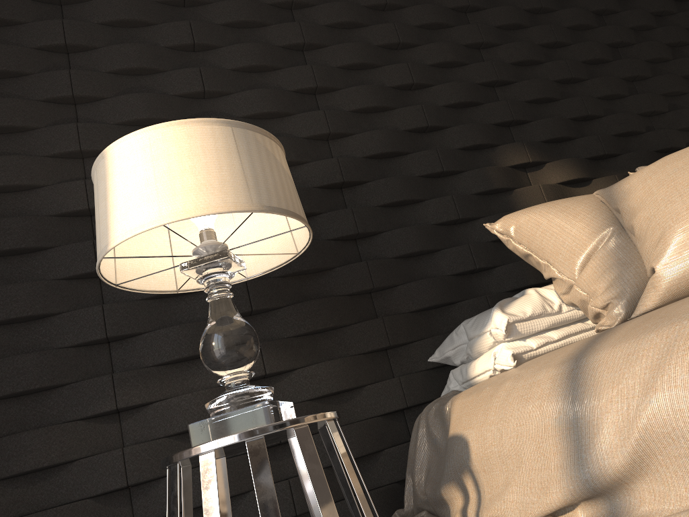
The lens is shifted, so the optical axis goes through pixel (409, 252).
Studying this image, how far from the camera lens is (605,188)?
5.06 ft

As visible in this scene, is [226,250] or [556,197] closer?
[226,250]

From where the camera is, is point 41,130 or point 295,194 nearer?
point 295,194

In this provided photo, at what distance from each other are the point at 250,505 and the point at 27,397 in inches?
25.6

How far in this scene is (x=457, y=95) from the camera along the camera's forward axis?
7.87ft

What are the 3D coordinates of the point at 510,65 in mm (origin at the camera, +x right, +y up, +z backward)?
(443, 820, -2596)

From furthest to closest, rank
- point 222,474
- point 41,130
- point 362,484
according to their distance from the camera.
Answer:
1. point 41,130
2. point 222,474
3. point 362,484

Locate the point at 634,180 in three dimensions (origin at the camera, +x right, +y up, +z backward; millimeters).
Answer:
(543, 175, -1431)

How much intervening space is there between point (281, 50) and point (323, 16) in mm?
256

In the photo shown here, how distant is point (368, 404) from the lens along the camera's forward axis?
6.02 ft

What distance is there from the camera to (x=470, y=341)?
5.68 ft

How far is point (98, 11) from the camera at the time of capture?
2020 mm

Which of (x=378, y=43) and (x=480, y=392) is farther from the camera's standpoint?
(x=378, y=43)

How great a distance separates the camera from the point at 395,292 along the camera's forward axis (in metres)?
2.01

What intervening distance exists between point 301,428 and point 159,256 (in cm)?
49

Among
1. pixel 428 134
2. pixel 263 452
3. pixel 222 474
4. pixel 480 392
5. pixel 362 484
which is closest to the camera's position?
pixel 263 452

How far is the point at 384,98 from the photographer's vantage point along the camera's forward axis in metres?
2.28

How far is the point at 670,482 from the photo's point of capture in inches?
34.3

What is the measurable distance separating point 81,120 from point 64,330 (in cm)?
70

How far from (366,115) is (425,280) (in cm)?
69

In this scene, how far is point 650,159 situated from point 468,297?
46.0 inches

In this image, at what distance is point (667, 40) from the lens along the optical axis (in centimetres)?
304

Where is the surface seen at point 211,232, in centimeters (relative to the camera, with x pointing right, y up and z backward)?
(-45, 5, -135)
